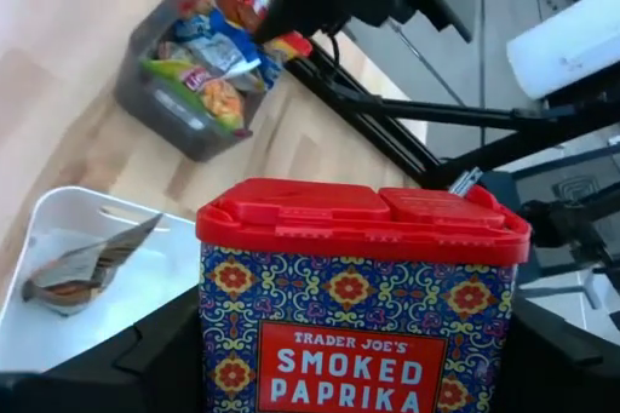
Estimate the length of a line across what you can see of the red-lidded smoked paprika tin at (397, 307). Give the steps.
Real size ≈ 5.8 cm
Endpoints: (200, 307), (511, 307)
Size in the image = 511 - 200 = 311 px
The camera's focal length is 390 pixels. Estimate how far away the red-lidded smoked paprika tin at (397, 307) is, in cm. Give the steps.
Depth = focal length · real size / size in the image = 390 · 5.8 / 311 = 7.3 cm
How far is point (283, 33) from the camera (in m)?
0.297
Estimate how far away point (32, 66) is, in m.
0.354
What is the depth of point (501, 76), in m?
3.722
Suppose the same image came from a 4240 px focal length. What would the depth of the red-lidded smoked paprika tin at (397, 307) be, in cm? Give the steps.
Depth = focal length · real size / size in the image = 4240 · 5.8 / 311 = 79.1 cm
